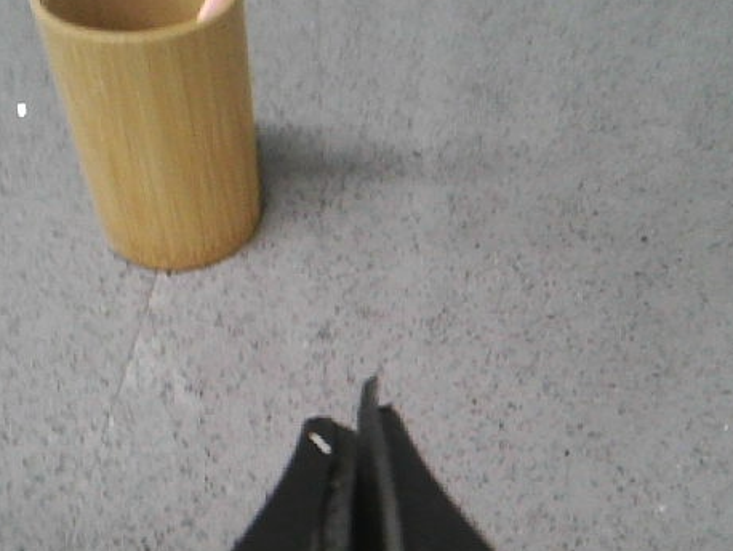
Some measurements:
Pixel 50,412 is how far from the camera? A rough figure will do.
327 mm.
how far is it pixel 202,521 to pixel 116,349
A rough figure will do.
I get 92 mm.
Report the point-to-point distance between pixel 24,479 and pixel 10,340. A rough figure will do.
Approximately 71 mm.
camera to pixel 202,521 distance pls
A rough figure will do.
Depth: 299 mm.
Please report the distance between the lens and pixel 24,479. A rough figure will do.
I'd estimate 308 mm.
What depth would a depth sensor at the camera report for pixel 157,406? A rough figure will do.
330 mm, roughly.
Along the viewing direction, how far away is pixel 10,340? A rough figure will do.
350 mm, roughly.
Report the depth value at pixel 116,349. A rough figure will do.
It's about 348 mm away.
